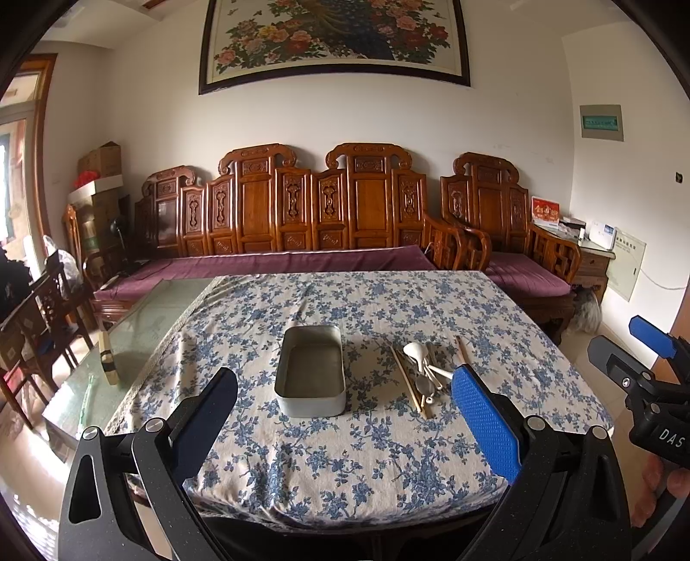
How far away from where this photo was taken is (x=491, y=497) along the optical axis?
0.276 m

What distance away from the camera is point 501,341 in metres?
0.587

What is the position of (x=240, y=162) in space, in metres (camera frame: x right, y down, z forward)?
(-0.656, -0.825, 1.432)

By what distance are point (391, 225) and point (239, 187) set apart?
0.977 m

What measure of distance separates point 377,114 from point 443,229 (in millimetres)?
857

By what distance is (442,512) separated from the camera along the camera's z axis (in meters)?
0.276

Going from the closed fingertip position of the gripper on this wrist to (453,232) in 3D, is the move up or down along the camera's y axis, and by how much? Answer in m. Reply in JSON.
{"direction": "up", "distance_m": 0.300}

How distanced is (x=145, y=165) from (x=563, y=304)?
9.493 feet

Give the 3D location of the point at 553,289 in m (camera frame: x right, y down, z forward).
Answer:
(1.070, -0.020, 1.047)

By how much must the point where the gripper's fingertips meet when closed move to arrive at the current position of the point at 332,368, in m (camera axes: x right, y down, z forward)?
(-0.025, 0.120, 0.402)

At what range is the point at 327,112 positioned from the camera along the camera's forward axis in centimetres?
134.8

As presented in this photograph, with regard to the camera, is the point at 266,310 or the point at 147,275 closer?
the point at 266,310

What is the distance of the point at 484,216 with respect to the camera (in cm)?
151.1

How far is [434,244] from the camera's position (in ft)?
4.416

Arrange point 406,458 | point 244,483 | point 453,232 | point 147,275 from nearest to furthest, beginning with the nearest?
point 244,483 → point 406,458 → point 453,232 → point 147,275

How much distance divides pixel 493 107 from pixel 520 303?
1.337 meters

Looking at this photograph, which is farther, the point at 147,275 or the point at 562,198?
the point at 562,198

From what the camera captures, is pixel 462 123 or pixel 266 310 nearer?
pixel 266 310

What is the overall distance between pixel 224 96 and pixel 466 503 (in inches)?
83.68

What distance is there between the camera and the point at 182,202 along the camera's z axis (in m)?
1.498

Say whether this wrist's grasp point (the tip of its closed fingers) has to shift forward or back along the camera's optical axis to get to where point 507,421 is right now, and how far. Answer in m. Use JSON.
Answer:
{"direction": "back", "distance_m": 0.061}

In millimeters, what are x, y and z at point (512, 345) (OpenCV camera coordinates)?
(425, 131, 567)

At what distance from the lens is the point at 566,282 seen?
3.681ft

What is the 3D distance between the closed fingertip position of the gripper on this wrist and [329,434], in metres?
0.328

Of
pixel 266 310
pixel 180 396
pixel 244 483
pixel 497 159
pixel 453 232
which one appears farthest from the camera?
pixel 497 159

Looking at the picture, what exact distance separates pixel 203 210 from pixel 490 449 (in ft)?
6.066

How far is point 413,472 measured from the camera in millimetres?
320
